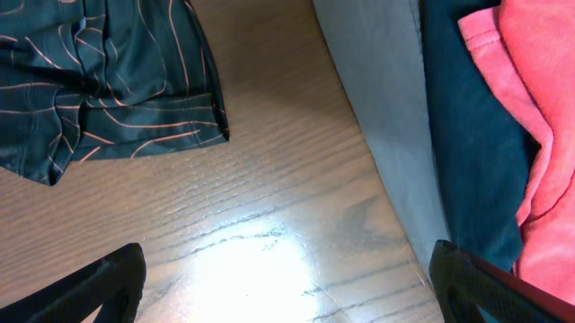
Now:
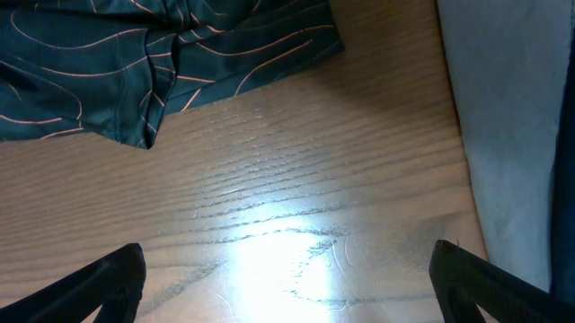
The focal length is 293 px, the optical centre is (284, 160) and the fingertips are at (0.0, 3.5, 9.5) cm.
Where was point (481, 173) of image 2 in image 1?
[381, 160]
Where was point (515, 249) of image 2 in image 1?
[417, 217]
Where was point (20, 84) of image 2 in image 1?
out of view
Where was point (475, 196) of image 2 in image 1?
[383, 181]
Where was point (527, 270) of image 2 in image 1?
[430, 233]
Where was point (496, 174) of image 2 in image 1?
[391, 157]
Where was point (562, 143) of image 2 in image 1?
[433, 126]
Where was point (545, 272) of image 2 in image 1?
[445, 232]
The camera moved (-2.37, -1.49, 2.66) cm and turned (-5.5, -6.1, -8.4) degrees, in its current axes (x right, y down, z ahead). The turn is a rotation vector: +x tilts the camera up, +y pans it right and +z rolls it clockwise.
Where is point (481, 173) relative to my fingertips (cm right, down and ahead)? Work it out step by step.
Same point in image 1: (381, 160)
Lens distortion: small
Without the rotation = (381, 160) rotated by (5.5, 6.1, 8.4) degrees = (418, 148)
Disparity in x = 418 - 481 = -63 px
Pixels from centre = 418 - 284 = 134 px
Depth = (focal length * move right - pixels from centre * move ahead) / disparity = (293 * (-2.37) - 134 * 2.66) / (-63) = (-694.41 - 356.44) / (-63) = -1050.85 / (-63) = 16.7 cm
Right of the camera = (x - centre x) * depth / focal length = (481 - 284) * 16.7 / 293 = 11.2 cm
Down from the camera = (y - centre y) * depth / focal length = (173 - 160) * 16.7 / 293 = 0.7 cm
Offset = (right, down, depth) - fingertips = (11.2, 0.7, 16.7) - (0.0, 3.5, 9.5) = (11.2, -2.8, 7.2) cm
Is that point where the fingertips would close? no
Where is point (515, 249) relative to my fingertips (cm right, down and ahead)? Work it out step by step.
Same point in image 1: (417, 217)
Lens distortion: small
Without the rotation = (417, 217) rotated by (5.5, 6.1, 8.4) degrees = (445, 212)
Disparity in x = 445 - 515 = -70 px
Pixels from centre = 445 - 284 = 161 px
Depth = (focal length * move right - pixels from centre * move ahead) / disparity = (293 * (-2.37) - 161 * 2.66) / (-70) = (-694.41 - 428.26) / (-70) = -1122.67 / (-70) = 16.0 cm
Right of the camera: about 12.8 cm
Down from the camera: about 5.0 cm
Offset = (right, down, depth) - fingertips = (12.8, 5.0, 16.0) - (0.0, 3.5, 9.5) = (12.8, 1.5, 6.5) cm
Is that point where the fingertips would close? no
